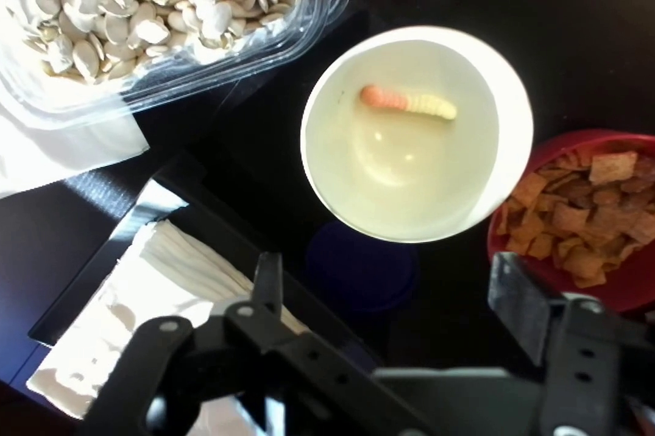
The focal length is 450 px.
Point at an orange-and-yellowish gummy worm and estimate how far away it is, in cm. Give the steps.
Location: (408, 103)
Edges: (359, 94), (456, 110)
Size in the image = √((456 − 359)² + (110 − 94)²) = 98 px
Physical size ≈ 5.7 cm
Depth = focal length × physical size ÷ size in the image = 450 × 5.7 ÷ 98 = 26.2 cm
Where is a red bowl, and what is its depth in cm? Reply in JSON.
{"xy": [641, 262], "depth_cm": 28.2}
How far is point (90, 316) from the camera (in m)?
0.301
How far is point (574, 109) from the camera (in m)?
0.265
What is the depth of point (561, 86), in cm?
26.0
